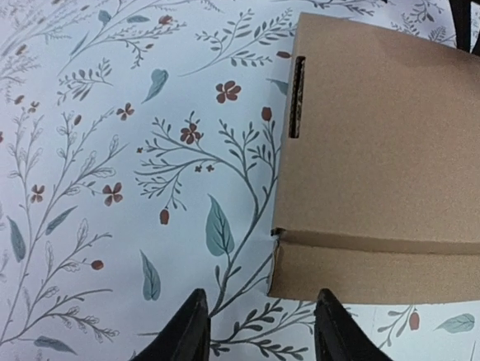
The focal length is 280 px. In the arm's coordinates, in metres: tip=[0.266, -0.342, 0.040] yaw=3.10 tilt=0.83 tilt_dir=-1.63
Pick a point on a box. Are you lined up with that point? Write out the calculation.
Box: pixel (402, 204)
Where the gripper would land if lowered vertically: (261, 295)
Offset right in the image ≈ 0.061 m
Offset up in the image ≈ 0.038 m
Image right, in the arm's axes = (cos(yaw), sin(yaw)) = (cos(3.10), sin(3.10)) = (-0.999, 0.042)
Image up, in the arm's axes = (-sin(yaw), cos(yaw)) = (-0.042, -0.999)
Move = offset right * image right + offset up * image up = 0.061 * (-0.999, 0.042) + 0.038 * (-0.042, -0.999) = (-0.063, -0.035) m
Goal = tip + move = (0.266, -0.342) + (-0.063, -0.035) = (0.203, -0.377) m
Distance to move = sqrt((-0.063)^2 + (-0.035)^2) = 0.072 m
Lined up (within 0.02 m)? 0.072 >= 0.02, so no
